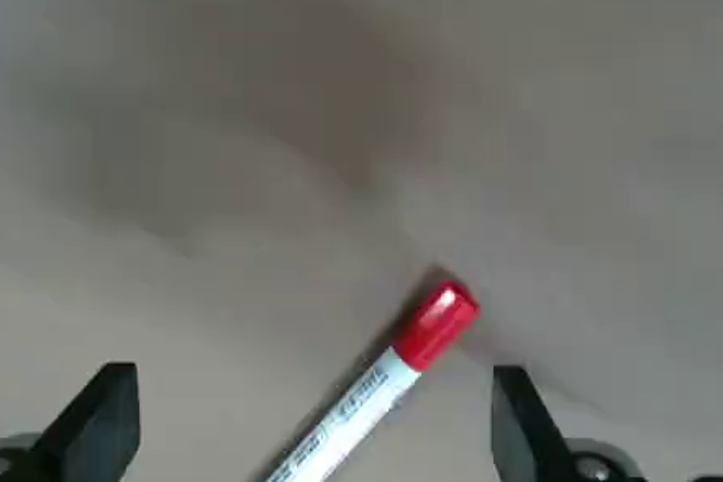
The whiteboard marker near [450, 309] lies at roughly 0.22 m from the camera.
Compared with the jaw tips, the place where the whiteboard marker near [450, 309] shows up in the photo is higher.
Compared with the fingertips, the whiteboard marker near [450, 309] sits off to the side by 0.04 m right.
